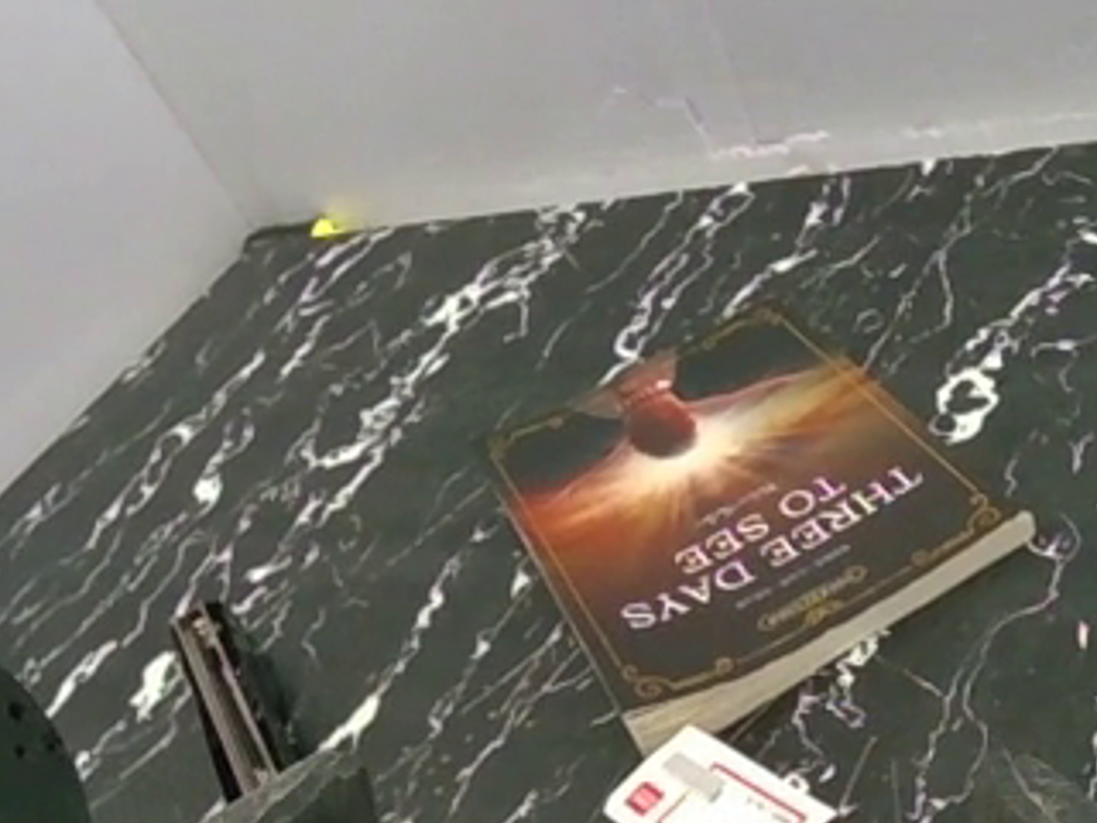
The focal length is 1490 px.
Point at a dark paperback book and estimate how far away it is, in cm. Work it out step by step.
Position in the image: (745, 509)
Endpoints: (564, 606), (911, 418)
Span in the image = √((911 − 564)² + (606 − 418)²) = 395 px
True span ≈ 14.1 cm
Distance from the camera = focal length × true span / span in the image = 1490 × 14.1 / 395 = 53.2 cm
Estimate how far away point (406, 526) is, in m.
0.632
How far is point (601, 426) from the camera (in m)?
0.603
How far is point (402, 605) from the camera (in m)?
0.589
